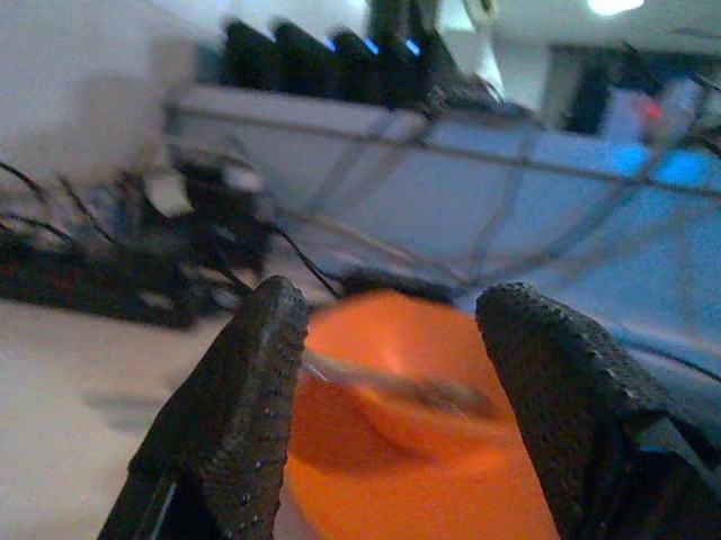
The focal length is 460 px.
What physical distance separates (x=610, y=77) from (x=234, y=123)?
0.513 m

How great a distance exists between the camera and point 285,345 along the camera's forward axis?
0.274 feet

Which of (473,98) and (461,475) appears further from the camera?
(473,98)

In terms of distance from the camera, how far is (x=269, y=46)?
67.4 centimetres

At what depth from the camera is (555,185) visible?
521 millimetres

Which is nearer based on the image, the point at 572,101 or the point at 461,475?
the point at 461,475

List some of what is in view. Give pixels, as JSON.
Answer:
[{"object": "orange bowl", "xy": [417, 338]}]

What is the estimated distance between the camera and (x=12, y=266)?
410 mm

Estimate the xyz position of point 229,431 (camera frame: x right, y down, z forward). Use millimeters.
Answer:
(-18, 21, 61)

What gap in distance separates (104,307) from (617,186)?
21.15 inches

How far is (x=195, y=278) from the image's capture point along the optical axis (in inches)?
17.44

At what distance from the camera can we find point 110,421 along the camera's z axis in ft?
0.894

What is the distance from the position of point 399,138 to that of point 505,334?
51.5 centimetres

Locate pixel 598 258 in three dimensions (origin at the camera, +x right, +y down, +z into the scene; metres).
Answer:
(0.276, -0.016, 0.521)

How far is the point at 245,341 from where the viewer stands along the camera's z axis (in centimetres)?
7.5

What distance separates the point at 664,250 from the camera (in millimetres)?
494

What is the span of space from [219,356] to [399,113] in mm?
540

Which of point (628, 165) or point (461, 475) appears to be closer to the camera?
point (461, 475)
